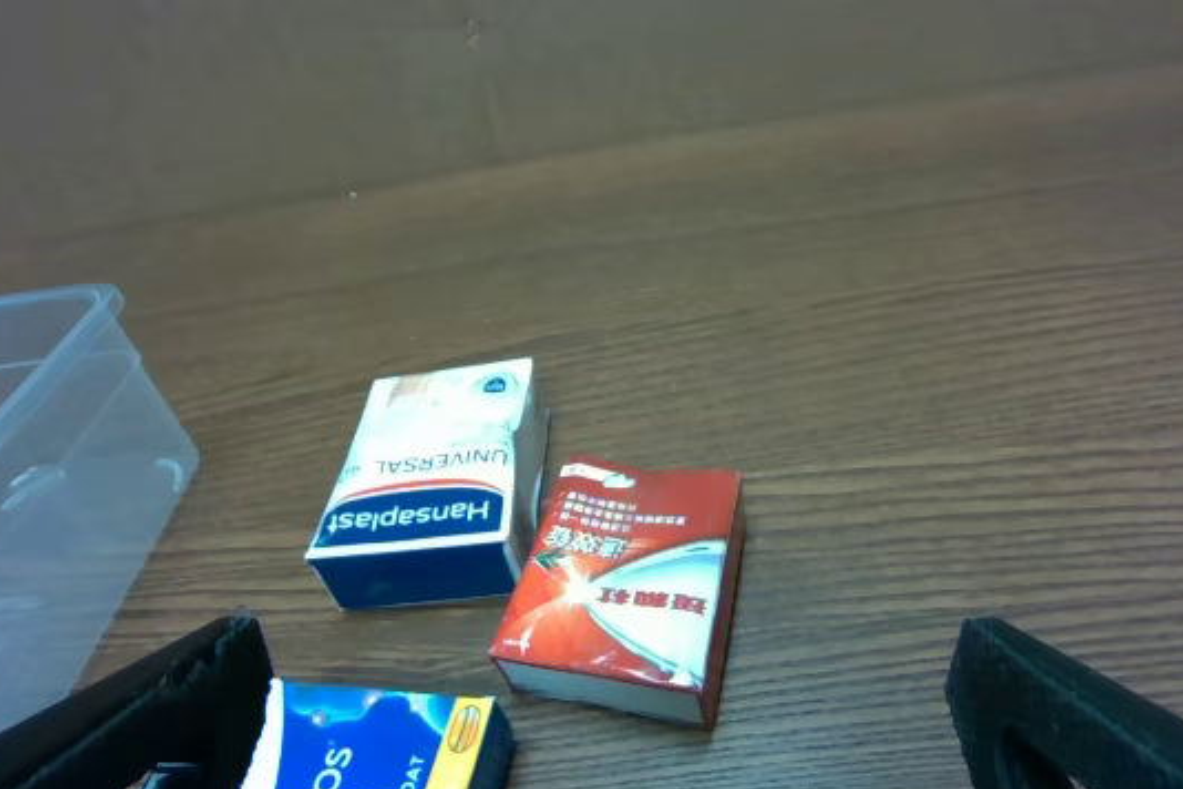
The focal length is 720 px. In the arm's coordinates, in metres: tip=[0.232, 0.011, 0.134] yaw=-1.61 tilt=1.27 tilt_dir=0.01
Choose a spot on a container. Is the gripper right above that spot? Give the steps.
Container: at (45, 453)
Where the gripper would land: below the image
Error right in the image ≈ -0.227 m
Error up in the image ≈ 0.140 m
Image right, in the arm's axes = (cos(yaw), sin(yaw)) = (cos(-1.61), sin(-1.61)) = (-0.039, -0.999)
Image up, in the arm's axes = (-sin(yaw), cos(yaw)) = (0.999, -0.039)
Move = error right · image right + error up · image up = -0.227 · (-0.039, -0.999) + 0.140 · (0.999, -0.039) = (0.149, 0.221) m
Target = tip + move = (0.232, 0.011) + (0.149, 0.221) = (0.381, 0.232) m
Distance to move = √(0.149² + 0.221²) = 0.267 m
Lined up (within 0.02 m)? 0.267 ≥ 0.02, so no
